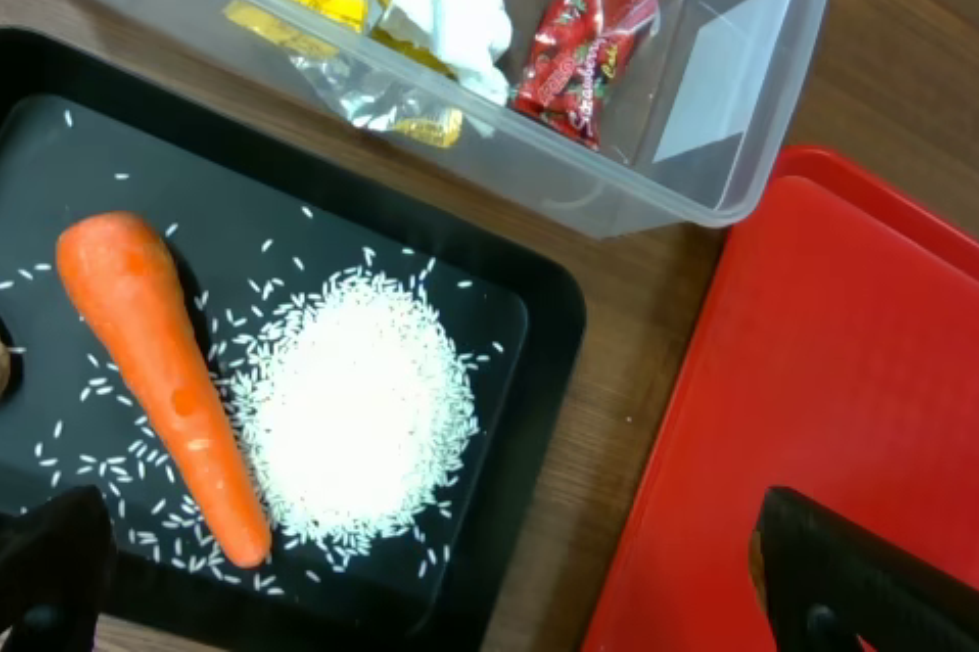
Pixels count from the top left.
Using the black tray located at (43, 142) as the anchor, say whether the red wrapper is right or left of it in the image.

right

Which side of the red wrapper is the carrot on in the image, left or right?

left

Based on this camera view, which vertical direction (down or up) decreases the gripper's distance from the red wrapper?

up

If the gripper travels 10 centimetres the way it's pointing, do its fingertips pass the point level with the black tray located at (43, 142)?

nope

